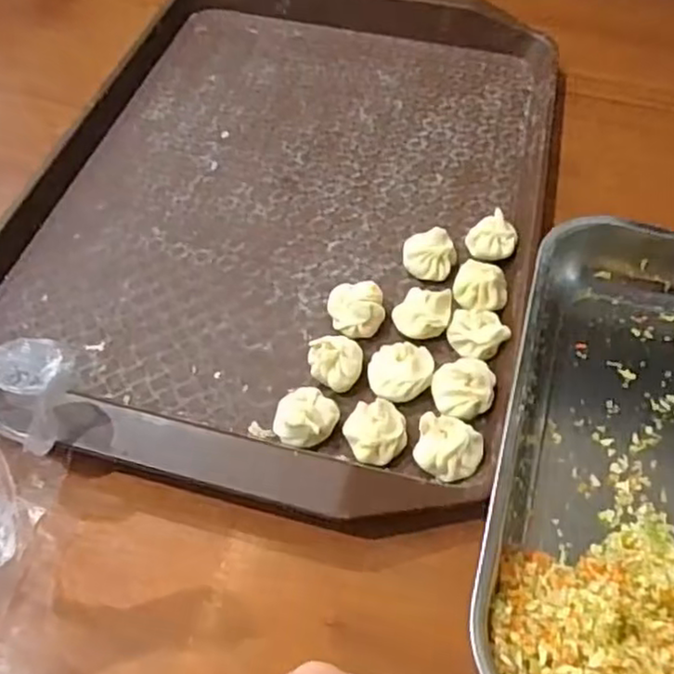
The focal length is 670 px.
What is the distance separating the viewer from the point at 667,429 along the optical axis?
1.111ft

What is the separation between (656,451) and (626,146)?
9.30 inches

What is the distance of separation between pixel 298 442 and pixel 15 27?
1.535ft

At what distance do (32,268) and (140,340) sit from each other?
0.09 m

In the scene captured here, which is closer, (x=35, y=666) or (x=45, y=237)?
(x=35, y=666)

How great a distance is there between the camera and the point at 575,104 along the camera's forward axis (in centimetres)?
48.6

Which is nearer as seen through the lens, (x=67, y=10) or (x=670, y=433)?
(x=670, y=433)

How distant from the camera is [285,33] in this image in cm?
52.5

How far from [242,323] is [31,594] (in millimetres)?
161

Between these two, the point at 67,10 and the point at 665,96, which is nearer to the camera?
the point at 665,96

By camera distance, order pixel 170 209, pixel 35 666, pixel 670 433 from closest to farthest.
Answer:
pixel 35 666 < pixel 670 433 < pixel 170 209

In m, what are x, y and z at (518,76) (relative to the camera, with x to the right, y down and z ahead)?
(0.136, -0.196, 0.499)

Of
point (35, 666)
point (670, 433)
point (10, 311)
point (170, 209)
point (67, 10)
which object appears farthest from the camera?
point (67, 10)

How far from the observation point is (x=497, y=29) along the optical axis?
50.3 cm

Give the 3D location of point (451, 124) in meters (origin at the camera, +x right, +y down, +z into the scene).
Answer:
(0.080, -0.148, 0.463)

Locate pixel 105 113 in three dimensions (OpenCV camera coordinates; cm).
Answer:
(-16.6, -16.0, 47.2)

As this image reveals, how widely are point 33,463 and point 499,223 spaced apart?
0.905ft

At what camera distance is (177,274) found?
1.265ft

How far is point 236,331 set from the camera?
36.1cm

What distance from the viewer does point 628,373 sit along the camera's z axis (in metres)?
0.36

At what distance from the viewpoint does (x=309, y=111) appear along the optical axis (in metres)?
0.47

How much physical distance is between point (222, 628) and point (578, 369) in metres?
0.22

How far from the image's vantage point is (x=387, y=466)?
0.32 metres
